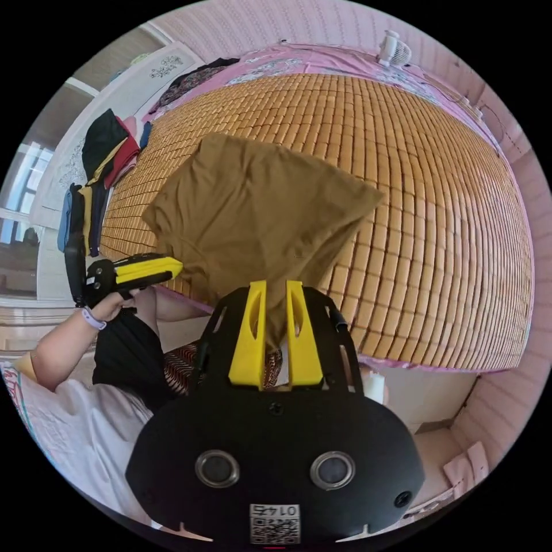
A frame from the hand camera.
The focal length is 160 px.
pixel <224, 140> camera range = 295mm
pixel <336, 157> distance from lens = 242mm
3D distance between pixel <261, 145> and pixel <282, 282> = 286mm
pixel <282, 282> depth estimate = 243mm
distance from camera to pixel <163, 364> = 401mm
